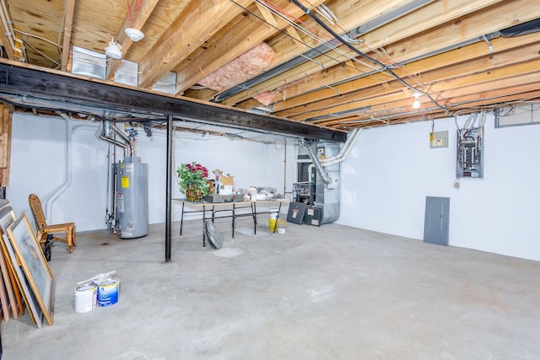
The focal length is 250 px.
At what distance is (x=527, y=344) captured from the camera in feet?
6.23

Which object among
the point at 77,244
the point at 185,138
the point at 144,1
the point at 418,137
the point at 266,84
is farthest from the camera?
the point at 185,138

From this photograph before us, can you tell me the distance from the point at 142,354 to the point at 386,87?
365 centimetres

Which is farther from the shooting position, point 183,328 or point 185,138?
point 185,138

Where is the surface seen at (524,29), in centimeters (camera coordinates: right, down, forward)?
(194, -115, 193)

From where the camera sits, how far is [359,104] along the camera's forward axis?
153 inches

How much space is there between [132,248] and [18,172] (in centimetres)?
259

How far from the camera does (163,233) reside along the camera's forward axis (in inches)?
198

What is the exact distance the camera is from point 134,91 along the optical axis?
3086mm

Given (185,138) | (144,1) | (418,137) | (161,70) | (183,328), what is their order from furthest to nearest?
(185,138) > (418,137) > (161,70) > (183,328) > (144,1)

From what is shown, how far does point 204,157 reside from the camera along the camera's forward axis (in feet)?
21.7

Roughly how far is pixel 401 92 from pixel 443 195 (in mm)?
2466

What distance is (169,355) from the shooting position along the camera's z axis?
5.62ft

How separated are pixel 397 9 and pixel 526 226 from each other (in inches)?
166

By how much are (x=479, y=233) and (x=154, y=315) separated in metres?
5.09

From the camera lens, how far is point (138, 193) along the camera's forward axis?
4.64 m

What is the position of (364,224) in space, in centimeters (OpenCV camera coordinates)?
(220, 104, 584)

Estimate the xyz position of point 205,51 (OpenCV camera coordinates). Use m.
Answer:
(-0.66, -1.32, 2.59)

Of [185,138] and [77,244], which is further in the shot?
[185,138]

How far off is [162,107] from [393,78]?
2887mm

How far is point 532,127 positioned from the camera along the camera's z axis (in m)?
3.85

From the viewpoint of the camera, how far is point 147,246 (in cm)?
416

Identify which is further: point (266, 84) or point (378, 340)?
point (266, 84)
